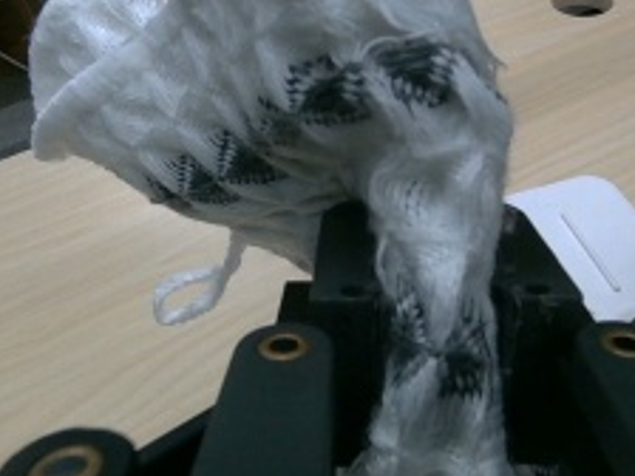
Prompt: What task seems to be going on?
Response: The gripper seems to be picking up or moving a knitted fabric item.

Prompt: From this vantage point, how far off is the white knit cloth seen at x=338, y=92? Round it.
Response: 8 centimeters

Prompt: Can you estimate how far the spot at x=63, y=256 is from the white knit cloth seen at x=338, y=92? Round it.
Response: 36 centimeters

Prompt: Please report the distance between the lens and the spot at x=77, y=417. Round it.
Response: 32 centimeters

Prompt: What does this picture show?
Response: It shows a close view of a black gripper with a white and dark knitted fabric item held between its jaws, above a light wooden surface.

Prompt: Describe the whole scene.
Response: A black gripper is holding a white knitted item with dark patterned patches and a small white loop hanging from it. Below is a light wood-grain surface. A flat white object with rounded corners and a thin slot lies on the right.

